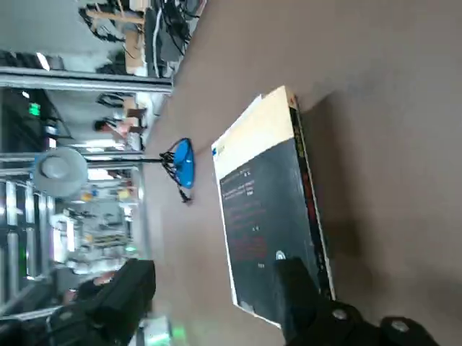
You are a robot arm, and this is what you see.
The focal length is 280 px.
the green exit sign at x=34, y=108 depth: 526.1 cm
